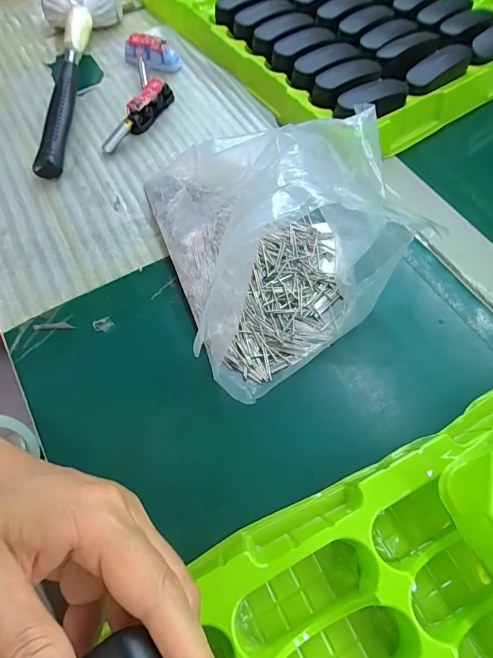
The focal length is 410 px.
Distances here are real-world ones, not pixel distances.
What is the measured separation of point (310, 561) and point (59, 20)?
0.52 meters

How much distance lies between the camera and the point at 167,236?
0.30 metres

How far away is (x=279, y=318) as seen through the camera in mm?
277

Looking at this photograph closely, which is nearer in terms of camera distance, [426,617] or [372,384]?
[426,617]

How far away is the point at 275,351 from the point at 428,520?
0.13 metres

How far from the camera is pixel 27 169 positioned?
345 millimetres

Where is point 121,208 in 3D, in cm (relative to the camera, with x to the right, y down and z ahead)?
(-9.8, -9.5, 32.3)

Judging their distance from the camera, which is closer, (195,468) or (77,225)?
(195,468)

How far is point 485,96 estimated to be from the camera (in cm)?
36.5

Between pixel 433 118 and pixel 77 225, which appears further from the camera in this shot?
pixel 433 118

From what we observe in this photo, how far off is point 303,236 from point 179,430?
16.2 centimetres

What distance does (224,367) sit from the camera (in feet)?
0.84

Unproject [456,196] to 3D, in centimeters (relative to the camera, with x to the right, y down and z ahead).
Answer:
(16.9, -10.7, 33.1)

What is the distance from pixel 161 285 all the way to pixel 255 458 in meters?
0.14

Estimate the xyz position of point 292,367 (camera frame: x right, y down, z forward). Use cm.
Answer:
(2.9, 2.4, 25.8)

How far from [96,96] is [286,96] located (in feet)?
0.60

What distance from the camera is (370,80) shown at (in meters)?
0.33

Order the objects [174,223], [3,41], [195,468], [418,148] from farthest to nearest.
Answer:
[3,41] > [418,148] > [174,223] > [195,468]

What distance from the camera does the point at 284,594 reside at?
8.20 inches

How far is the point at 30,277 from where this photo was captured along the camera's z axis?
0.989ft

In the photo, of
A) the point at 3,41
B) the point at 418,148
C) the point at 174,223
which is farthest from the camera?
the point at 3,41

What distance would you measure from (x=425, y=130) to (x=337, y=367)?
0.24 meters

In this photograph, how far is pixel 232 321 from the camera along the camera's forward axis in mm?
271
